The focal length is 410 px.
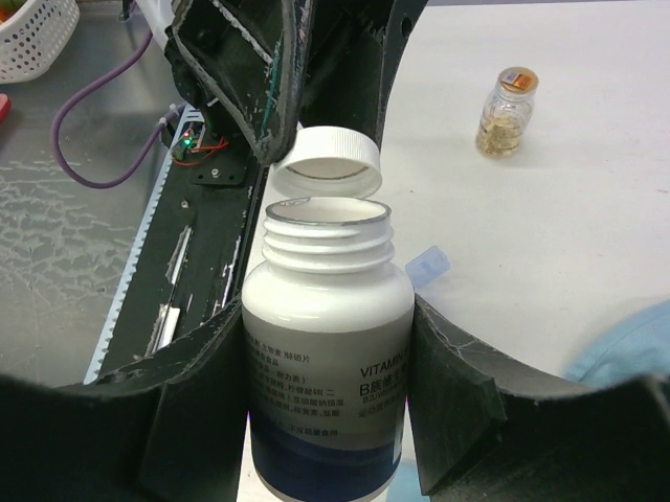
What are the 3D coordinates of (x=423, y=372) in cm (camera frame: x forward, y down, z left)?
(11.0, 3.3, -2.4)

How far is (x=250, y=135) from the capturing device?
5.50 inches

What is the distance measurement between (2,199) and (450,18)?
0.67 meters

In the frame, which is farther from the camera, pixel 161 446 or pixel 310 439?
pixel 310 439

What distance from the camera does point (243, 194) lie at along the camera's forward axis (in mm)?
490

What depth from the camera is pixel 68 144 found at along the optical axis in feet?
1.83

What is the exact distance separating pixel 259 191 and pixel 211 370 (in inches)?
16.60

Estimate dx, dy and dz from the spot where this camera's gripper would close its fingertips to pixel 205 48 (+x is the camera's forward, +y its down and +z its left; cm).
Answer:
(1.3, -9.9, 5.0)

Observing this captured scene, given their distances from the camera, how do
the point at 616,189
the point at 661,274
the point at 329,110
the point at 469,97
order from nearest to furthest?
the point at 329,110 → the point at 661,274 → the point at 616,189 → the point at 469,97

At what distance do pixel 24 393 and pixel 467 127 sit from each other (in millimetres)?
531

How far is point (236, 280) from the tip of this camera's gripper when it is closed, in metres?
0.31

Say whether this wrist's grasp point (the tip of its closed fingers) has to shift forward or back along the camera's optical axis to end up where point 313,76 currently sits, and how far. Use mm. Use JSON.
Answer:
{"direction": "forward", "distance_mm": 37}

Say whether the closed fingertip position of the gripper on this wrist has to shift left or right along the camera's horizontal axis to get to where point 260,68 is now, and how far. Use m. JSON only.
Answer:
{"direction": "left", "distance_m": 0.025}

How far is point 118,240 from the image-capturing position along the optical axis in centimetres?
47.7

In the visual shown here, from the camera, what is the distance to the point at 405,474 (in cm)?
32.6

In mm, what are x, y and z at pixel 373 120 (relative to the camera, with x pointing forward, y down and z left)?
(161, -52, -15)

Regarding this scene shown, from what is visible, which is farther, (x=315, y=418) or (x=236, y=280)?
(x=236, y=280)

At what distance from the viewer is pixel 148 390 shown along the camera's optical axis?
2.39 inches

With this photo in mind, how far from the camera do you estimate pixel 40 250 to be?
48.1cm

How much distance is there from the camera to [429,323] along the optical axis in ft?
0.36

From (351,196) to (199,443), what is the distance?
0.297 feet

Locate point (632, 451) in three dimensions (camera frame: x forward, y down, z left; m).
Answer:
(0.038, 0.019, -0.028)

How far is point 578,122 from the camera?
1.609ft

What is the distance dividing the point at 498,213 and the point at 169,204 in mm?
382

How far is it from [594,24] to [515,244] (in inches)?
14.95

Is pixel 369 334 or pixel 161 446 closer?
pixel 161 446

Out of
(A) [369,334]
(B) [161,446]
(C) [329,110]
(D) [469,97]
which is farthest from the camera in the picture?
(D) [469,97]
